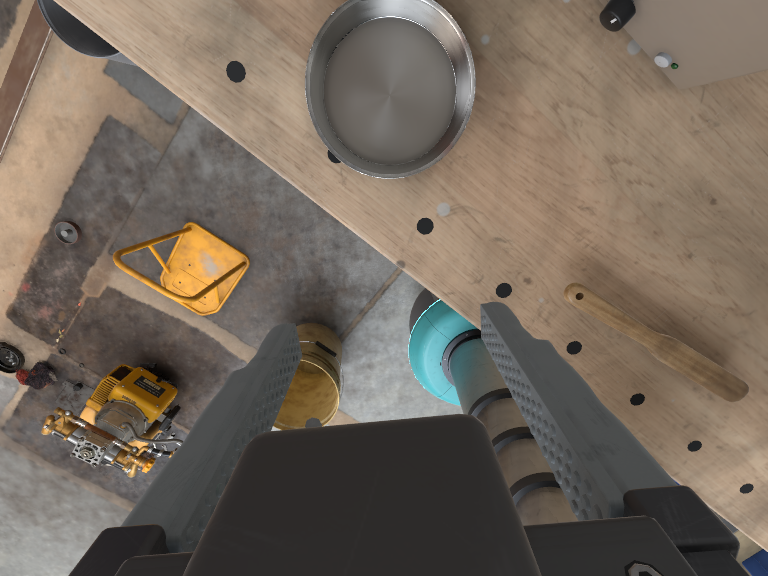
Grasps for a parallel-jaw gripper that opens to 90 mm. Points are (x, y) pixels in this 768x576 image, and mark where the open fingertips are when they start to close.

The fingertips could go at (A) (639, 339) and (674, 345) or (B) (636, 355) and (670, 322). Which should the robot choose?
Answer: B

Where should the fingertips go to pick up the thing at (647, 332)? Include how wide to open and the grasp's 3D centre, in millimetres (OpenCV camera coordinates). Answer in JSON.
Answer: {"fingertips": [[630, 351], [660, 318]], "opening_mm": 50, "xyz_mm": [309, 56, 444]}

